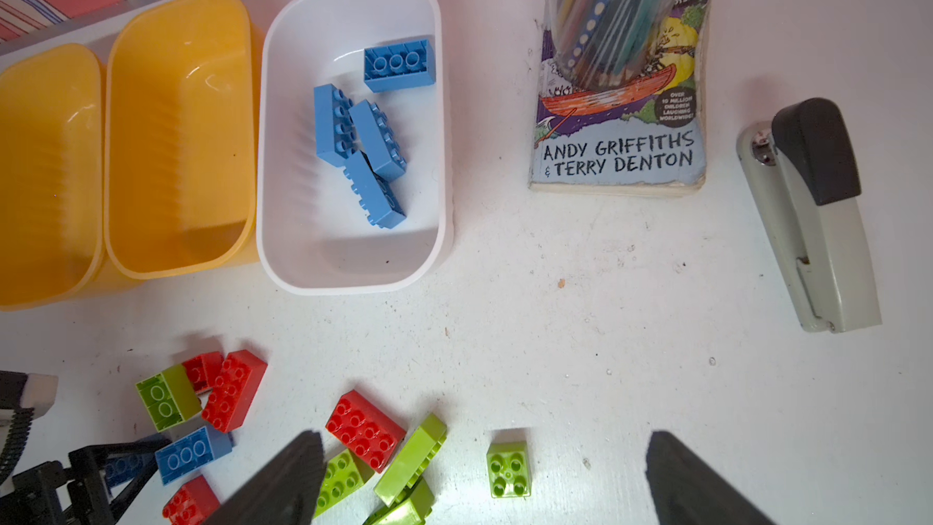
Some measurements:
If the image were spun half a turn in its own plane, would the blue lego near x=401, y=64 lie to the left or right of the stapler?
Right
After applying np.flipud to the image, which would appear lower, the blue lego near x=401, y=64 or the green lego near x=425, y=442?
The blue lego
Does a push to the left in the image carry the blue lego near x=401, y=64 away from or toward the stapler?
Away from
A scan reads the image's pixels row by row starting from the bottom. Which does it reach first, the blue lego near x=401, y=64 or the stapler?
The stapler
